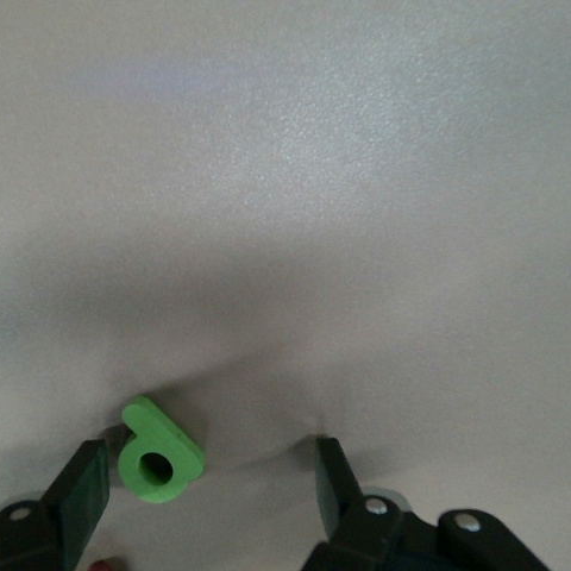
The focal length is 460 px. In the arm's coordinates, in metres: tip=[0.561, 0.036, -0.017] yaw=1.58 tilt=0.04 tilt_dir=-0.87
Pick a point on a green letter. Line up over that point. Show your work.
Green letter: pixel (158, 452)
Where the gripper would land: (211, 454)
Gap right in the picture ≈ -0.015 m
Gap up in the picture ≈ 0.011 m
Picture right, in the arm's axes = (cos(yaw), sin(yaw)) = (cos(1.58), sin(1.58)) = (-0.009, 1.000)
Picture up, in the arm's axes = (-sin(yaw), cos(yaw)) = (-1.000, -0.009)
Move = gap right × picture right + gap up × picture up = -0.015 × (-0.009, 1.000) + 0.011 × (-1.000, -0.009) = (-0.011, -0.015) m
New position = tip + move = (0.561, 0.036) + (-0.011, -0.015) = (0.550, 0.021) m
Length of the move = √((-0.011)² + (-0.015)²) = 0.019 m
Lined up to begin with (within 0.02 m)? 0.019 < 0.02, so yes
